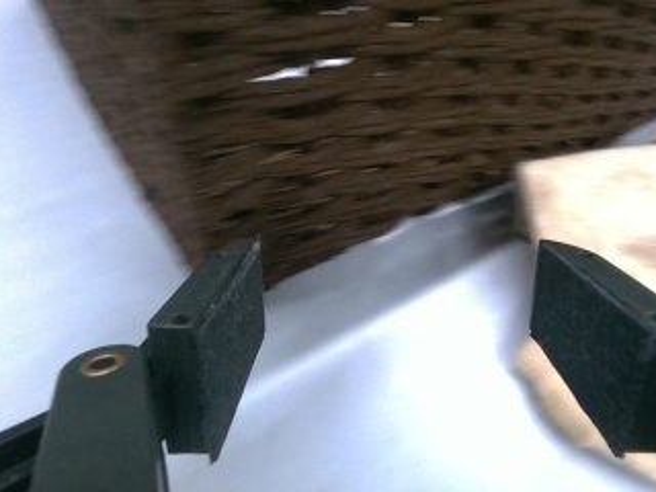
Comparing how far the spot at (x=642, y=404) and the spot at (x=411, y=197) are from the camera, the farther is the spot at (x=411, y=197).
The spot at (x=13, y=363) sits 14 cm from the camera.
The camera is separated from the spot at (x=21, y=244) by 17 cm.
